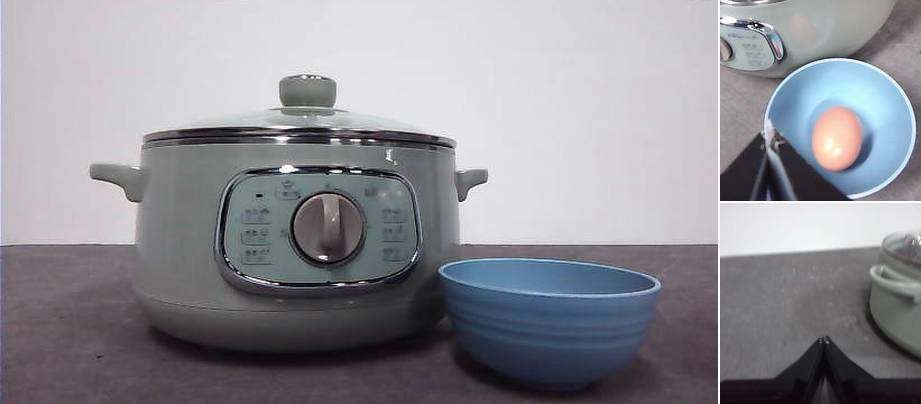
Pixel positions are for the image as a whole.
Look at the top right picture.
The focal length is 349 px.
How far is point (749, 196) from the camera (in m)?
0.085
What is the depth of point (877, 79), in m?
0.305
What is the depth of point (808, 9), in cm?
27.2
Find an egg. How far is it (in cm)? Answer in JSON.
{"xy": [837, 137], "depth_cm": 29.6}
